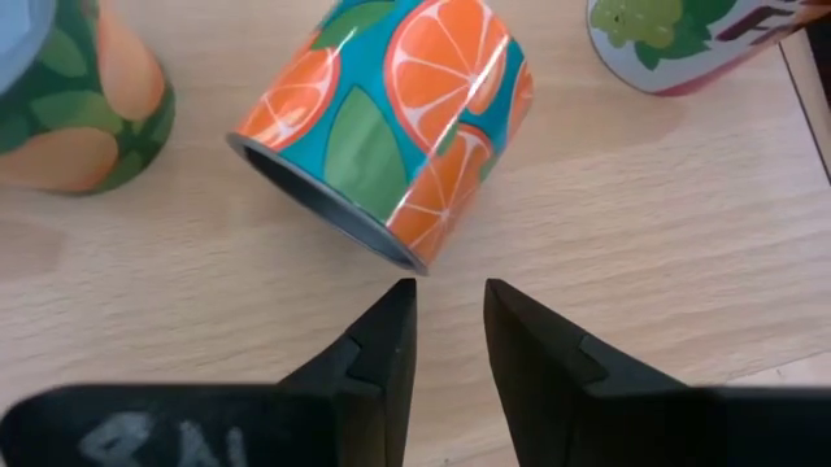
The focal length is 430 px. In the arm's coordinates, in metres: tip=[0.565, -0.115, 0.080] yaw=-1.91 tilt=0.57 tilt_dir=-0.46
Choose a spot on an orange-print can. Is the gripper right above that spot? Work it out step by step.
Orange-print can: at (379, 127)
Spot straight below the gripper: (438, 310)
Gap right in the picture: about -0.021 m
Gap up in the picture: about 0.036 m
Picture right, in the arm's axes = (cos(yaw), sin(yaw)) = (cos(-1.91), sin(-1.91)) = (-0.333, -0.943)
Picture up, in the arm's axes = (-sin(yaw), cos(yaw)) = (0.943, -0.333)
Move = gap right * picture right + gap up * picture up = -0.021 * (-0.333, -0.943) + 0.036 * (0.943, -0.333) = (0.041, 0.008) m
Target = tip + move = (0.565, -0.115) + (0.041, 0.008) = (0.606, -0.107) m
Length of the move = sqrt(0.041^2 + 0.008^2) = 0.042 m
Lined up (within 0.02 m)? 0.042 >= 0.02, so no
